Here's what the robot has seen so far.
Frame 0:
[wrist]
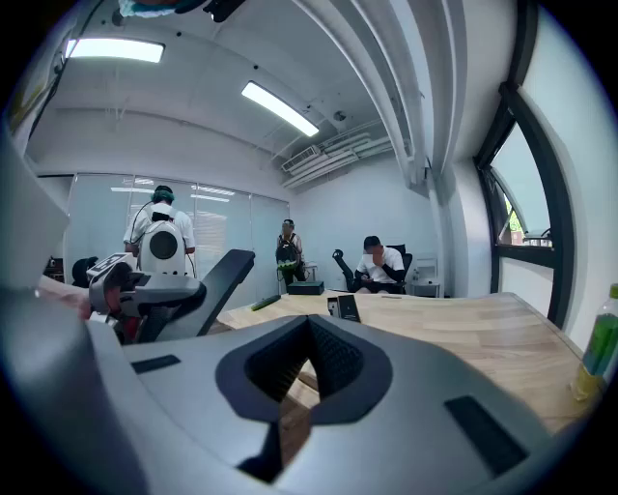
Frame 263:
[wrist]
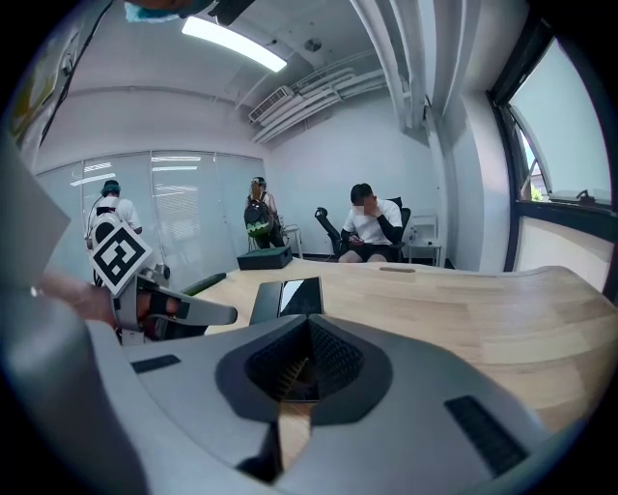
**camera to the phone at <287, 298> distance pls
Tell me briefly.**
I'd say 0.23 m.

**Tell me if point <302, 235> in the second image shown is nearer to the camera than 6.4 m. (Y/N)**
Y.

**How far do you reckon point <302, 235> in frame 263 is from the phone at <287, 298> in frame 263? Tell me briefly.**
roughly 2.93 m

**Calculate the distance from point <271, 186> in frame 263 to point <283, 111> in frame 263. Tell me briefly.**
I get 1.62 m.

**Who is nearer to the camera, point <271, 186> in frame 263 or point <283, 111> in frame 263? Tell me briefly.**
Point <283, 111> in frame 263 is closer to the camera.

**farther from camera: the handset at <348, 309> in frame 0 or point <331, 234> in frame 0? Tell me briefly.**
I think point <331, 234> in frame 0.

